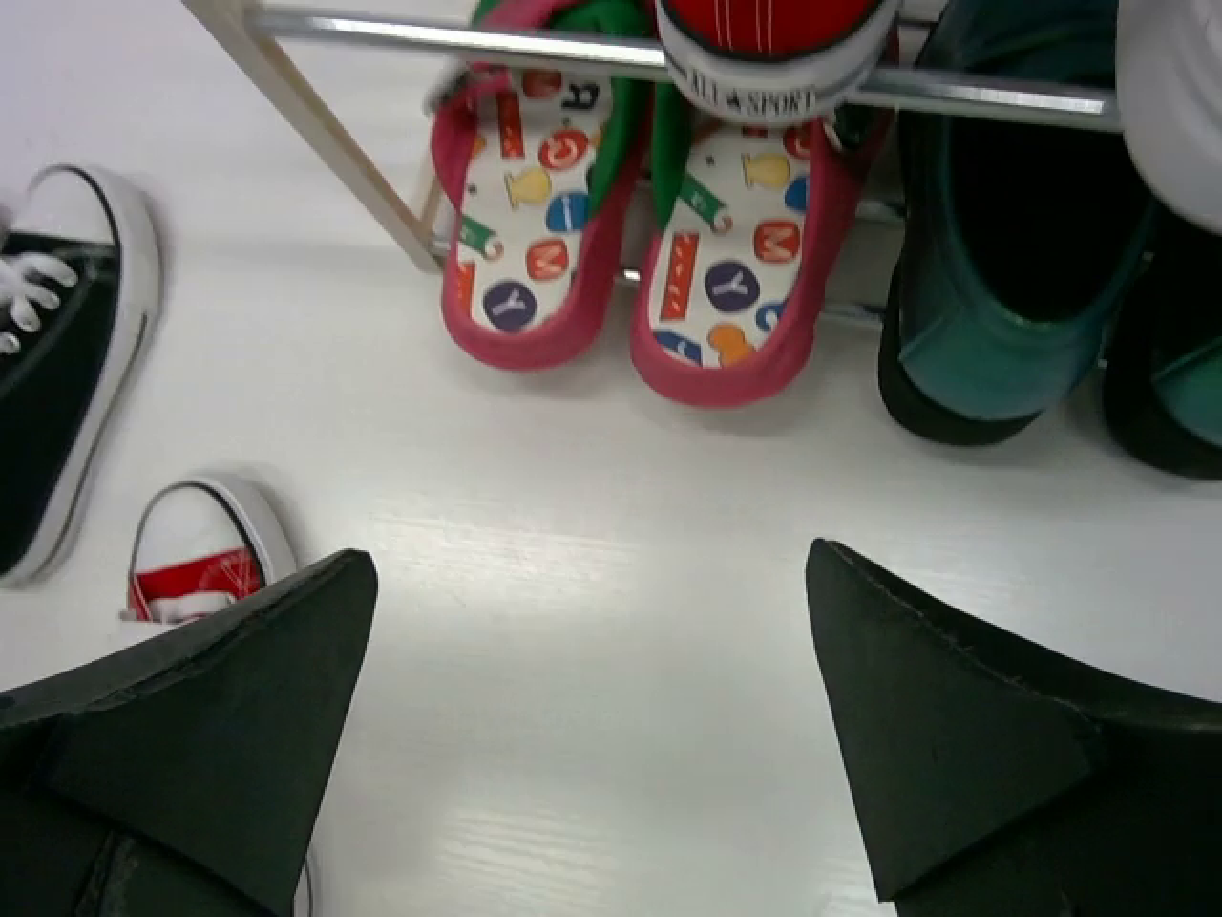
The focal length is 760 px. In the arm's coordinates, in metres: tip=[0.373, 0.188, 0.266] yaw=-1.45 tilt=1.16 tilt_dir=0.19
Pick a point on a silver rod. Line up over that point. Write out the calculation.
Silver rod: pixel (892, 86)
Going straight down, the gripper lands at: (680, 634)
Offset right in the picture ≈ 0.080 m
Offset up in the picture ≈ 0.138 m
Picture right, in the arm's axes = (cos(yaw), sin(yaw)) = (cos(-1.45), sin(-1.45)) = (0.121, -0.993)
Picture up, in the arm's axes = (-sin(yaw), cos(yaw)) = (0.993, 0.121)
Move = offset right · picture right + offset up · picture up = 0.080 · (0.121, -0.993) + 0.138 · (0.993, 0.121) = (0.147, -0.063) m
Goal = tip + move = (0.373, 0.188) + (0.147, -0.063) = (0.520, 0.125) m
Distance to move = √(0.147² + (-0.063)²) = 0.160 m
Lined up before moving (within 0.02 m)? 0.160 ≥ 0.02, so no
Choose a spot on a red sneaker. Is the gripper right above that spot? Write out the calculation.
Red sneaker: pixel (757, 62)
Going straight down, the gripper lands at: (680, 634)
Offset right in the picture ≈ 0.040 m
Offset up in the picture ≈ 0.125 m
Picture right, in the arm's axes = (cos(yaw), sin(yaw)) = (cos(-1.45), sin(-1.45)) = (0.121, -0.993)
Picture up, in the arm's axes = (-sin(yaw), cos(yaw)) = (0.993, 0.121)
Move = offset right · picture right + offset up · picture up = 0.040 · (0.121, -0.993) + 0.125 · (0.993, 0.121) = (0.129, -0.025) m
Goal = tip + move = (0.373, 0.188) + (0.129, -0.025) = (0.502, 0.163) m
Distance to move = √(0.129² + (-0.025)²) = 0.131 m
Lined up (within 0.02 m)? 0.131 ≥ 0.02, so no
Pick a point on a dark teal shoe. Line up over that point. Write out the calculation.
Dark teal shoe: pixel (1165, 354)
Going straight down, the gripper lands at: (680, 634)
Offset right in the picture ≈ 0.200 m
Offset up in the picture ≈ 0.098 m
Picture right, in the arm's axes = (cos(yaw), sin(yaw)) = (cos(-1.45), sin(-1.45)) = (0.121, -0.993)
Picture up, in the arm's axes = (-sin(yaw), cos(yaw)) = (0.993, 0.121)
Move = offset right · picture right + offset up · picture up = 0.200 · (0.121, -0.993) + 0.098 · (0.993, 0.121) = (0.122, -0.187) m
Goal = tip + move = (0.373, 0.188) + (0.122, -0.187) = (0.495, 0.001) m
Distance to move = √(0.122² + (-0.187)²) = 0.223 m
Lined up before moving (within 0.02 m)? 0.223 ≥ 0.02, so no
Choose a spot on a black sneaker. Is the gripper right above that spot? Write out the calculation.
Black sneaker: pixel (79, 253)
Going straight down, the gripper lands at: (680, 634)
Offset right in the picture ≈ -0.334 m
Offset up in the picture ≈ 0.217 m
Picture right, in the arm's axes = (cos(yaw), sin(yaw)) = (cos(-1.45), sin(-1.45)) = (0.121, -0.993)
Picture up, in the arm's axes = (-sin(yaw), cos(yaw)) = (0.993, 0.121)
Move = offset right · picture right + offset up · picture up = -0.334 · (0.121, -0.993) + 0.217 · (0.993, 0.121) = (0.175, 0.358) m
Goal = tip + move = (0.373, 0.188) + (0.175, 0.358) = (0.548, 0.546) m
Distance to move = √(0.175² + 0.358²) = 0.398 m
Lined up (within 0.02 m)? 0.398 ≥ 0.02, so no
